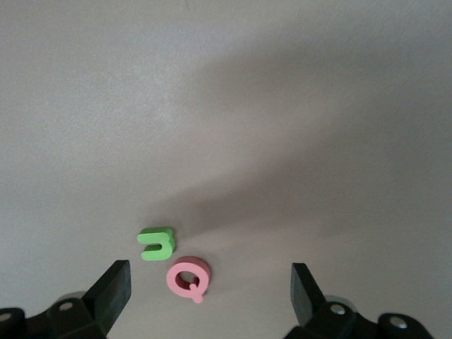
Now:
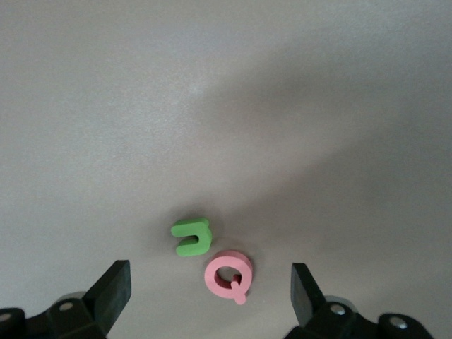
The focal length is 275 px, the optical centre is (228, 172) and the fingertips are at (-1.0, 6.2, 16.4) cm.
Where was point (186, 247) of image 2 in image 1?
[150, 253]
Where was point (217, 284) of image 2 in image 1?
[177, 285]
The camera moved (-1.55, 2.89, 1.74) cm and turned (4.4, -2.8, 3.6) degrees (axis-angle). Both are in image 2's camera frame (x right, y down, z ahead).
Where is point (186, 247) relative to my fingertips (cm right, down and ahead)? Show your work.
Same point in image 1: (150, 253)
Lens distortion: small
Without the rotation = (150, 253) rotated by (-4.4, 2.8, -3.6) degrees = (168, 280)
Parallax in y = 280 − 247 = 33 px
Pixels from centre = 280 − 172 = 108 px
Depth = (focal length × move down − pixels from centre × move ahead) / parallax = (275 × 2.89 − 108 × 1.74) / 33 = (794.75 − 187.92) / 33 = 606.83 / 33 = 18.4 cm
Right of the camera = (x − centre x) × depth / focal length = (186 − 228) × 18.4 / 275 = -2.8 cm
Down from the camera = (y − centre y) × depth / focal length = (247 − 172) × 18.4 / 275 = 5.0 cm
Offset = (right, down, depth) − fingertips = (-2.8, 5.0, 18.4) − (-1.0, 6.2, 16.4) = (-1.8, -1.2, 2.0) cm
Would the fingertips close on that exact spot? no
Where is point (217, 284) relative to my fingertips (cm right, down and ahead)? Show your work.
Same point in image 1: (177, 285)
Lens distortion: small
Without the rotation = (177, 285) rotated by (-4.4, 2.8, -3.6) degrees = (197, 312)
Parallax in y = 312 − 284 = 28 px
Pixels from centre = 312 − 172 = 140 px
Depth = (focal length × move down − pixels from centre × move ahead) / parallax = (275 × 2.89 − 140 × 1.74) / 28 = (794.75 − 243.6) / 28 = 551.15 / 28 = 19.7 cm
Right of the camera = (x − centre x) × depth / focal length = (217 − 228) × 19.7 / 275 = -0.8 cm
Down from the camera = (y − centre y) × depth / focal length = (284 − 172) × 19.7 / 275 = 8.0 cm
Offset = (right, down, depth) − fingertips = (-0.8, 8.0, 19.7) − (-1.0, 6.2, 16.4) = (0.2, 1.8, 3.3) cm
Would the fingertips close on that exact spot? no
